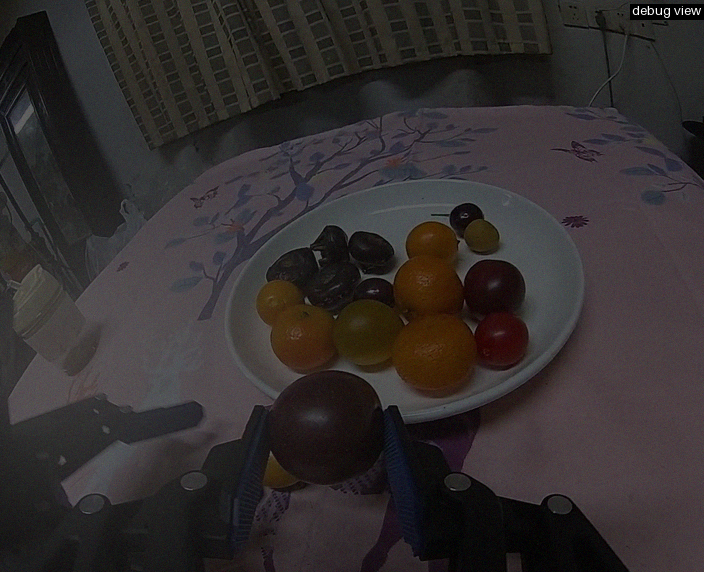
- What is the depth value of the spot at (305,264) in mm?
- Roughly 278 mm.
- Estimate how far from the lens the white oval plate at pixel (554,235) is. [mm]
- Roughly 227 mm.
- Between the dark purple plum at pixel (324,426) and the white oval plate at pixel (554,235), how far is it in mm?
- Roughly 218 mm.
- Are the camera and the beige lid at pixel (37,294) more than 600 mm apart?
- No.
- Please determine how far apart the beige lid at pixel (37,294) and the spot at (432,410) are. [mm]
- Roughly 400 mm.
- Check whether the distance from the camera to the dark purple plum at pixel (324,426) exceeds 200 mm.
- No.
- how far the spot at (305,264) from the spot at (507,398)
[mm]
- Roughly 180 mm.
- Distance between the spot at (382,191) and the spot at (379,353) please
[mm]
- Roughly 200 mm.
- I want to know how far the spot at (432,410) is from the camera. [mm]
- Roughly 143 mm.
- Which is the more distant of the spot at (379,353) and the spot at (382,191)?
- The spot at (382,191).
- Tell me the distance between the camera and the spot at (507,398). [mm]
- Roughly 173 mm.
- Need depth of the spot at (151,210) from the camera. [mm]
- Roughly 1169 mm.
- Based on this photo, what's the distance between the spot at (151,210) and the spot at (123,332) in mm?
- Roughly 1030 mm.
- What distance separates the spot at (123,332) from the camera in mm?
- Roughly 337 mm.
